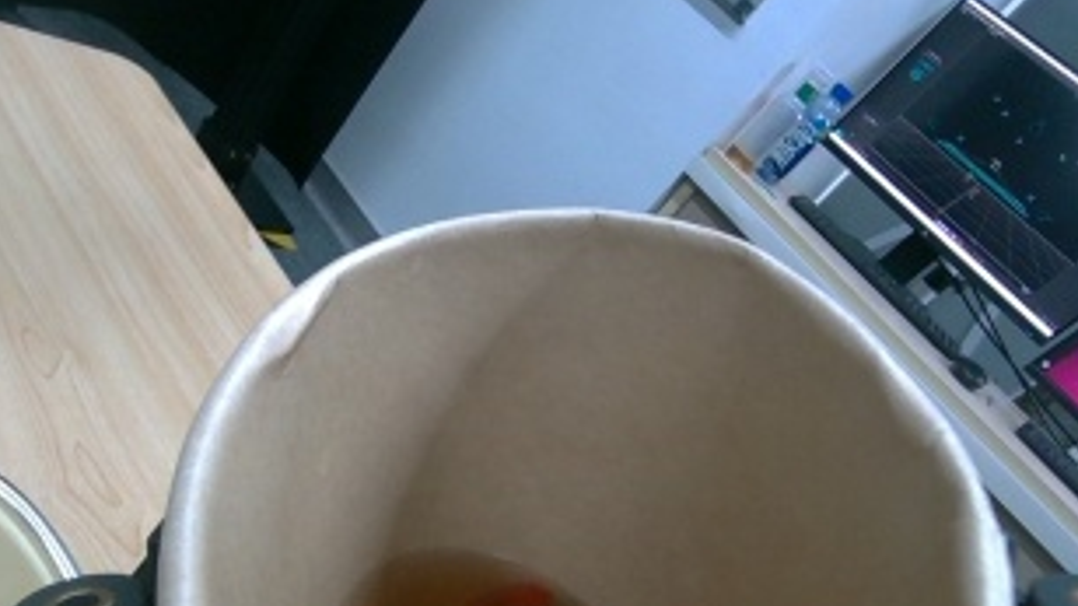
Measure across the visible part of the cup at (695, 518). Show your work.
Physical size ≈ 7.4 cm
Edge pixels: (166, 518), (992, 518)
Size in the image = 992 - 166 = 826 px
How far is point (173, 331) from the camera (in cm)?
42.2
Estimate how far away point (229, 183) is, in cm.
163.6
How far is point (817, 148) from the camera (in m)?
1.64
